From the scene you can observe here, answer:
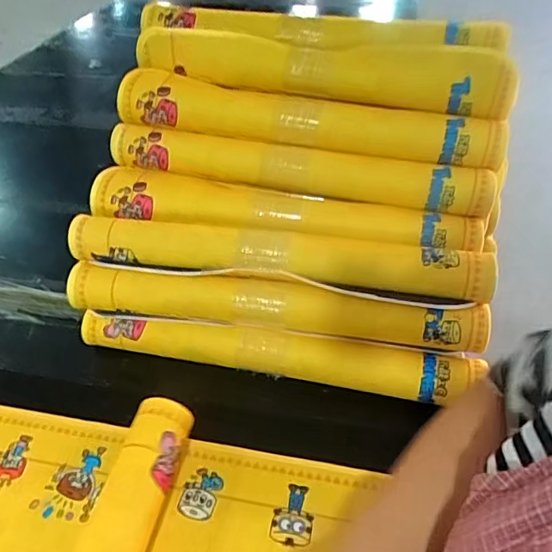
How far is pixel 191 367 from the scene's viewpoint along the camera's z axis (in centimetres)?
64.6

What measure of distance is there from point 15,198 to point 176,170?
1.465 feet

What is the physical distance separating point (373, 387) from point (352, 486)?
0.396ft

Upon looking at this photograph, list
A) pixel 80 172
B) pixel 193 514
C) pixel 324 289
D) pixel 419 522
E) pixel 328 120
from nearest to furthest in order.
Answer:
pixel 419 522, pixel 193 514, pixel 324 289, pixel 328 120, pixel 80 172

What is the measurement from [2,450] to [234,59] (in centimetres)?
58.8

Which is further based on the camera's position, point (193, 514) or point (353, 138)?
point (353, 138)

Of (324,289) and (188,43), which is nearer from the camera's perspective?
(324,289)

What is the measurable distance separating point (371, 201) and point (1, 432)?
0.530 metres

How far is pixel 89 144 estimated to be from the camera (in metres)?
1.089

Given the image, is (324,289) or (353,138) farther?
(353,138)

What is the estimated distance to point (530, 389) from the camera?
347 millimetres

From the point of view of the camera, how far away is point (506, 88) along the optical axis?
1.952 feet

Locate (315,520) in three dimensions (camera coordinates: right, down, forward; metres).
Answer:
(0.039, 0.245, 0.500)

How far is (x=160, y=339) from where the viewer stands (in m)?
0.637

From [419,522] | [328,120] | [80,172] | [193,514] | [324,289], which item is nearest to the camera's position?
[419,522]

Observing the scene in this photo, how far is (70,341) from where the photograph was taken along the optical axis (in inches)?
27.49

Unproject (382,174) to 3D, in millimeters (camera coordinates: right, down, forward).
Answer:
(138, -131, 650)

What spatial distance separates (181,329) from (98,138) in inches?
26.69

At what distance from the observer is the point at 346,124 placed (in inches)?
25.87

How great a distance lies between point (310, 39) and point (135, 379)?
0.523 m

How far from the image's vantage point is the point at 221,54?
2.342 feet

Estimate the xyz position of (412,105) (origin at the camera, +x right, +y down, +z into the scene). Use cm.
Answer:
(18.2, -22.8, 67.0)

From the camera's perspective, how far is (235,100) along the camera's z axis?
0.675m
